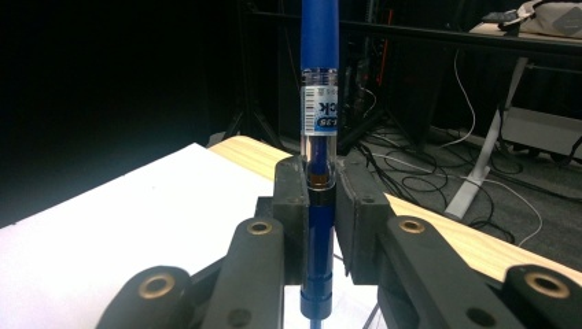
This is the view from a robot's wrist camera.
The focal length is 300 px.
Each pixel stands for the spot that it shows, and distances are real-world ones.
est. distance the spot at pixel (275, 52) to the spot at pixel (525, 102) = 110 centimeters
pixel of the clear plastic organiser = not found
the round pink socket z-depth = not in frame
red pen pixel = not in this picture
